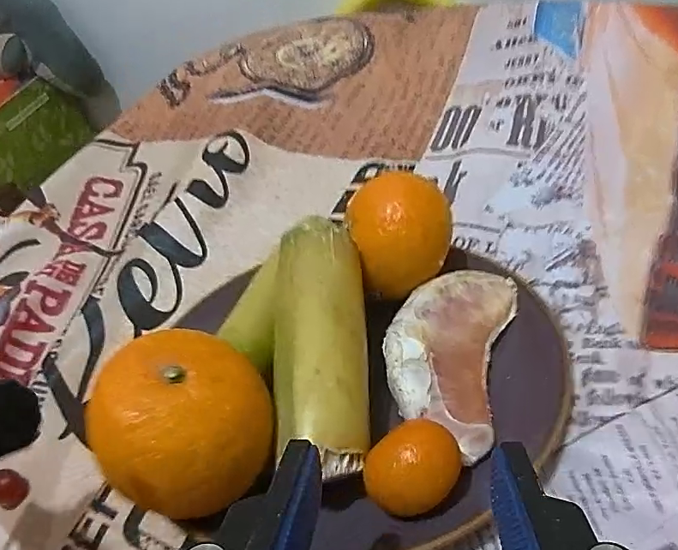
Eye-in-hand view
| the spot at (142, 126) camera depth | 19.2 in |
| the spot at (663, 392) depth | 7.1 in |
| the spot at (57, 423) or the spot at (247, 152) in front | The spot at (57, 423) |
